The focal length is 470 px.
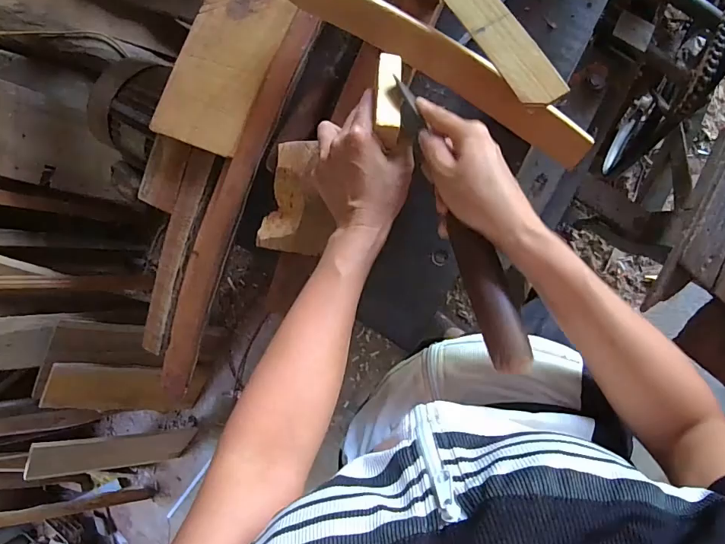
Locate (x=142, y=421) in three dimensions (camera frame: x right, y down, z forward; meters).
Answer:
(-0.863, 0.571, 1.618)

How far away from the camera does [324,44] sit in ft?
1.632

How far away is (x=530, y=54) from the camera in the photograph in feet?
1.255

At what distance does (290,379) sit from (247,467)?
0.233 ft

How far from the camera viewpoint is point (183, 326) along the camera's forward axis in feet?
1.903

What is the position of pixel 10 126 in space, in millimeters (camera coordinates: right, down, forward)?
(-894, -384, 901)

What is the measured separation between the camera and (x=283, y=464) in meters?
0.306

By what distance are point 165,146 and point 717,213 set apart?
642 mm

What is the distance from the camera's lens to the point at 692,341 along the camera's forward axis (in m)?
0.388

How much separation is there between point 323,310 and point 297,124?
0.245 m

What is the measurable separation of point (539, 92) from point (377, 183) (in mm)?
172

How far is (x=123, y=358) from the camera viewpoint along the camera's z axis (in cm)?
116.4

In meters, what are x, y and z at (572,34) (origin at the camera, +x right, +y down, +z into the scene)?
(0.229, -0.267, 0.433)

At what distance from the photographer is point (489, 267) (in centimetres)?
34.5

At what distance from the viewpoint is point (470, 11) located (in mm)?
401

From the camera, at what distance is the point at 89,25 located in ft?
3.521
